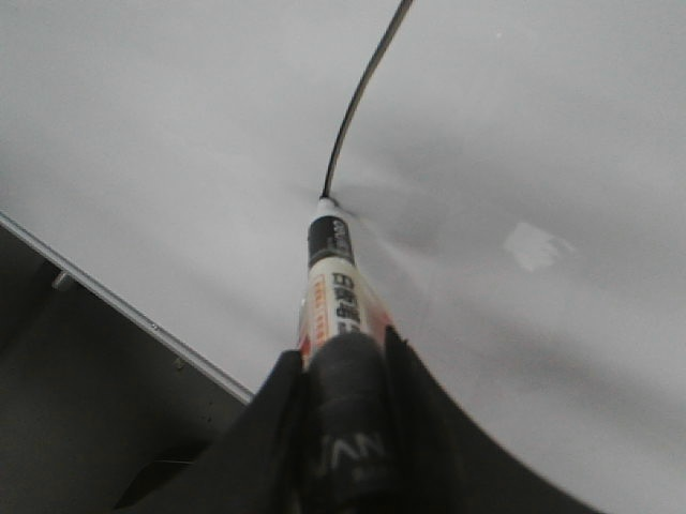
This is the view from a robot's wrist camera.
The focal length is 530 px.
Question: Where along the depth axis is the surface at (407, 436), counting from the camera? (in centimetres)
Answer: 8.0 cm

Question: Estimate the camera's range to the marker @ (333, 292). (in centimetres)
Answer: 13.8 cm

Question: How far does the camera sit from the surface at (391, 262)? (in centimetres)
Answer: 22.0 cm

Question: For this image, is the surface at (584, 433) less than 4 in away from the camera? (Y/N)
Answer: N

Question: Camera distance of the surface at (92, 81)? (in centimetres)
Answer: 26.8 cm

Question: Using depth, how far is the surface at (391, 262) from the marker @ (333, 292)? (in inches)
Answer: 3.4 in

